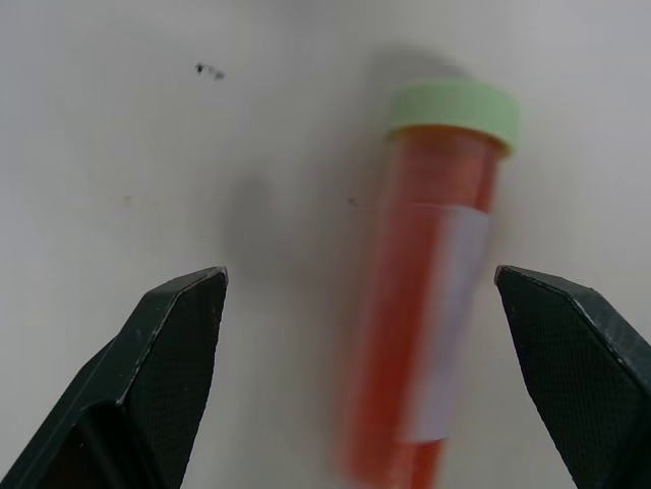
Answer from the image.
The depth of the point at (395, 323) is 10.7cm.
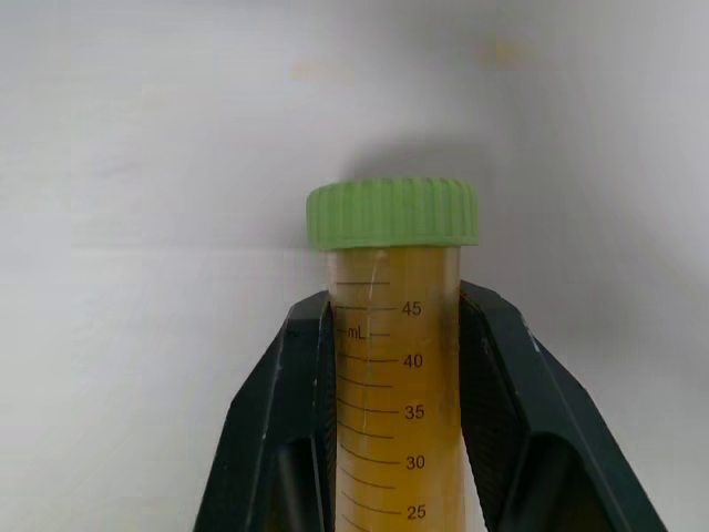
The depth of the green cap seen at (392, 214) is 7.8cm.
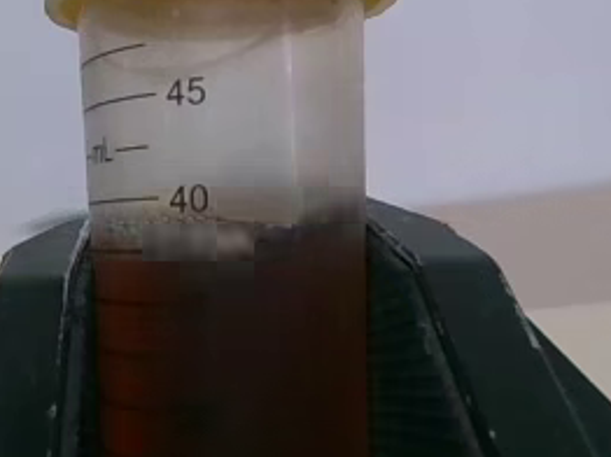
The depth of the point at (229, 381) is 7.9cm.
